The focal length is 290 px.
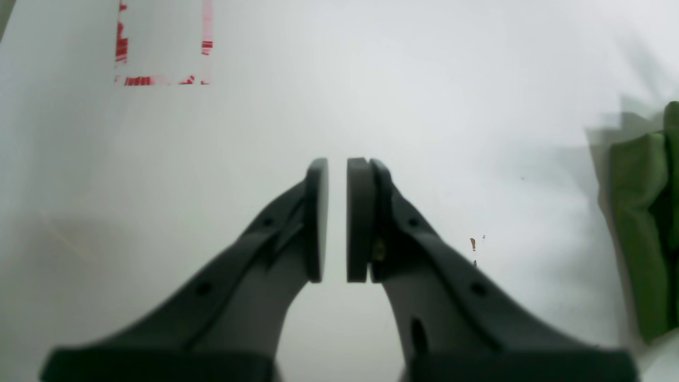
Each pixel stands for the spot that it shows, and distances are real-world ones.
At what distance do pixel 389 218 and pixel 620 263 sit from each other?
277 millimetres

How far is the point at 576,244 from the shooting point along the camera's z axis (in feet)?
0.806

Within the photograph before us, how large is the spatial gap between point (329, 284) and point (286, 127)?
0.139 meters

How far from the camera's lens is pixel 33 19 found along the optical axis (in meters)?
0.269

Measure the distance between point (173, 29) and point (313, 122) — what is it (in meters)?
0.165

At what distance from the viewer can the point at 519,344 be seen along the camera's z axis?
1.92 inches

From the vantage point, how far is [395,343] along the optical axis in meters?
0.222

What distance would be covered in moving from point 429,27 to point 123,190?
0.313m

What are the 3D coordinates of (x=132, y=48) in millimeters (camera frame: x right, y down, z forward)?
(-199, -137, 267)

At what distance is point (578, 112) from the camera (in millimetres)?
268

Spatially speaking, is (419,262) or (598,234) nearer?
(419,262)

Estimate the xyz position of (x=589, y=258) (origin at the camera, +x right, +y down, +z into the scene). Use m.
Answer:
(0.209, 0.055, 0.244)

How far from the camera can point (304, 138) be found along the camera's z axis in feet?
0.831

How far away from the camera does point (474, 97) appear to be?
0.266 metres

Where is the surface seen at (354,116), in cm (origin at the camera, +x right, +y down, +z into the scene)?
(0.8, -6.9, 25.8)

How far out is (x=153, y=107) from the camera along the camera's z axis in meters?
0.255

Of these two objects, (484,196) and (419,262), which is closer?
(419,262)

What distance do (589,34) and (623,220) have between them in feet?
0.602

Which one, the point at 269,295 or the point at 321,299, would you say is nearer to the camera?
the point at 269,295

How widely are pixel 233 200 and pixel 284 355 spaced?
0.128 metres

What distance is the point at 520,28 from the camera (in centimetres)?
28.0
